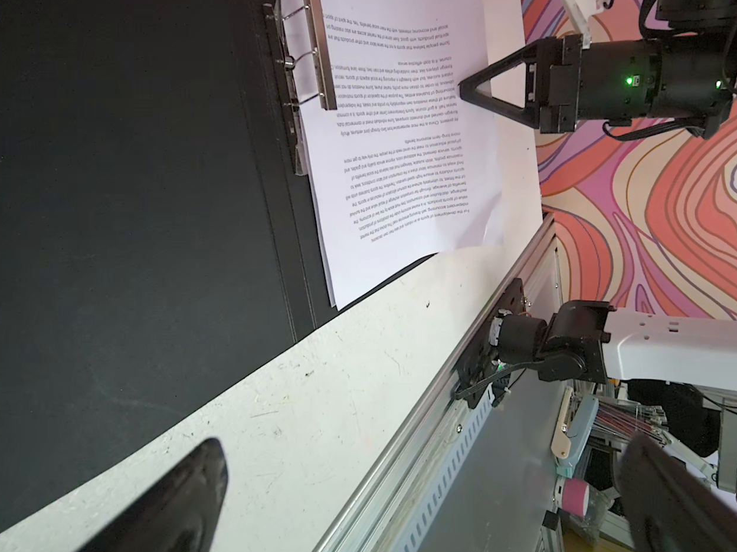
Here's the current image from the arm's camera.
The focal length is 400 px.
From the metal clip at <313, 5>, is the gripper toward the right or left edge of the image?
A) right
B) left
A
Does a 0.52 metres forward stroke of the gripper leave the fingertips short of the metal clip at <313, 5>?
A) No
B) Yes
A
